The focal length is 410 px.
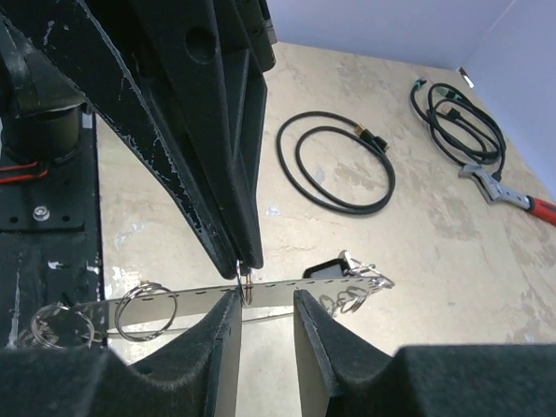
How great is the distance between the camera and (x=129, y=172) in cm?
42.2

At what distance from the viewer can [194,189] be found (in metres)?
0.129

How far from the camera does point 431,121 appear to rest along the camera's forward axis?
65.5 cm

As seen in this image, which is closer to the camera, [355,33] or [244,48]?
[244,48]

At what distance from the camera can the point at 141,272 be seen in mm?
364

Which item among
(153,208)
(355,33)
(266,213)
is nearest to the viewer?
(153,208)

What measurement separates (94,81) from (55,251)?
0.285 metres

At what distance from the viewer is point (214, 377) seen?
0.076 metres

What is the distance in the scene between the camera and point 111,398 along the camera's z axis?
0.036m

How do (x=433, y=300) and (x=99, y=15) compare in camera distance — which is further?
(x=433, y=300)

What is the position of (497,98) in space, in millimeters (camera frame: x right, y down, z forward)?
(437, -219, 810)

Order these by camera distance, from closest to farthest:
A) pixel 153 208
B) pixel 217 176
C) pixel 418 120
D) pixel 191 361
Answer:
pixel 191 361 → pixel 217 176 → pixel 153 208 → pixel 418 120

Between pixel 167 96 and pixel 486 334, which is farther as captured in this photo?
pixel 486 334

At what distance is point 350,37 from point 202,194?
0.697 metres

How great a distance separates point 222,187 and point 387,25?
2.381 ft

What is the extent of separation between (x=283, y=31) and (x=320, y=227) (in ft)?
1.274

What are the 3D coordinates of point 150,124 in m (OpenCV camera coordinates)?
(-0.037, -0.024, 0.118)

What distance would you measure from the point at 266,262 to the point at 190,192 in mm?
293

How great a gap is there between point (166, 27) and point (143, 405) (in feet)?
0.292

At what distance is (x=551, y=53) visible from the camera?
2.354 feet

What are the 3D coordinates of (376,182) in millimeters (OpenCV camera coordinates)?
(131, -34, 548)

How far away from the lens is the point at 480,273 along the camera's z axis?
0.516 metres

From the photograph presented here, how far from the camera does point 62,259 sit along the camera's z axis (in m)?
0.342
